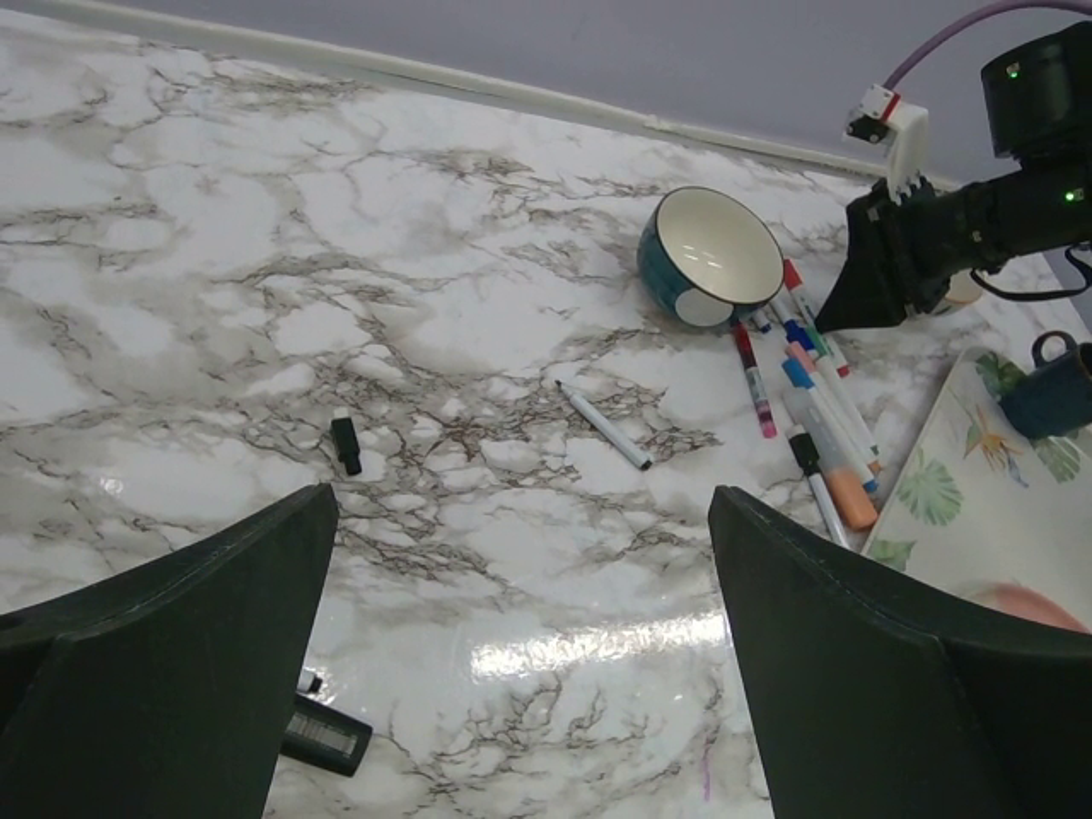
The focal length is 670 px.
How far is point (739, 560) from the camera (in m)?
0.128
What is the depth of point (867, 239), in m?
0.495
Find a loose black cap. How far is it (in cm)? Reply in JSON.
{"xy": [347, 441], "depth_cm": 38.8}
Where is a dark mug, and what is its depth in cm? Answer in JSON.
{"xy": [1046, 389], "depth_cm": 58.7}
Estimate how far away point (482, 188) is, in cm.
53.6
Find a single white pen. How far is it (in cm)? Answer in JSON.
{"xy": [603, 425], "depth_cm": 45.9}
